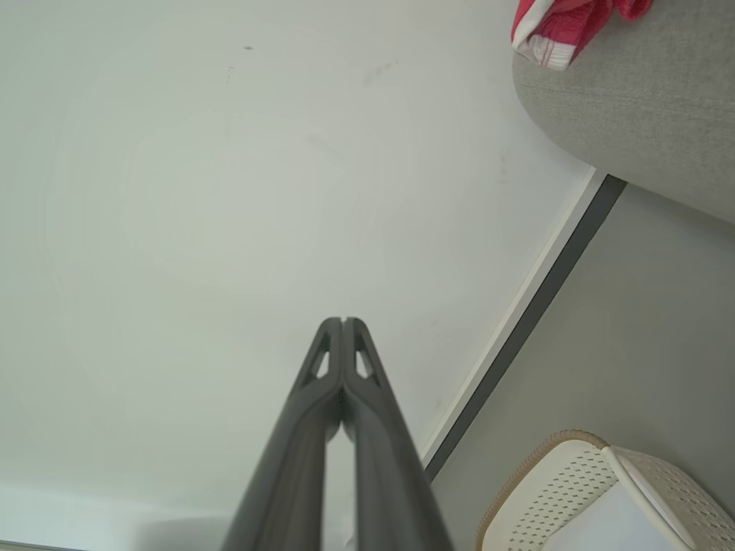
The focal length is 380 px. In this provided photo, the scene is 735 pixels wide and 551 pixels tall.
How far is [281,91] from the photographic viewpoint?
498mm

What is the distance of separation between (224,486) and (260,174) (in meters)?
0.756

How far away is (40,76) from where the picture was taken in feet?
1.476

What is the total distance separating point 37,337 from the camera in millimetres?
612

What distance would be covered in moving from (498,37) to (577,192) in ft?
0.873

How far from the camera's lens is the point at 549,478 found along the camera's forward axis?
1.560 feet

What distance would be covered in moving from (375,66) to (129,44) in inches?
11.92

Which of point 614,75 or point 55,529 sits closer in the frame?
point 614,75

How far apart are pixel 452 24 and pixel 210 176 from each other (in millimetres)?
373

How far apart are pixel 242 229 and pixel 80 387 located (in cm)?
47.3

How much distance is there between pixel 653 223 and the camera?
55.9 centimetres

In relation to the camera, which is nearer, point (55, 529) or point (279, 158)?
point (279, 158)

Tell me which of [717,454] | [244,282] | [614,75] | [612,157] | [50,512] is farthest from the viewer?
[50,512]

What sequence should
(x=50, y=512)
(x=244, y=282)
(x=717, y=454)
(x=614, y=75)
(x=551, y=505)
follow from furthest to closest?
(x=50, y=512), (x=244, y=282), (x=551, y=505), (x=717, y=454), (x=614, y=75)

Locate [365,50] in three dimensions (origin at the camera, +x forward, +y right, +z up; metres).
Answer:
(0.489, -0.004, 0.283)

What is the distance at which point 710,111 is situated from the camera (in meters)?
0.198

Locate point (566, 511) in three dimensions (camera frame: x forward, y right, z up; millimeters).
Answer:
(503, 278, -329)

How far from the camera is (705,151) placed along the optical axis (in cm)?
21.4

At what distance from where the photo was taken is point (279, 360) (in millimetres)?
696

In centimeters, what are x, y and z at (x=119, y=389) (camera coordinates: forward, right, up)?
(68.7, -48.5, -22.3)

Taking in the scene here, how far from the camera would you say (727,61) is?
18.2 cm

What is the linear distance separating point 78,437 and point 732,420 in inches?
42.75

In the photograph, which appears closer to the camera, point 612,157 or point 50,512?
point 612,157
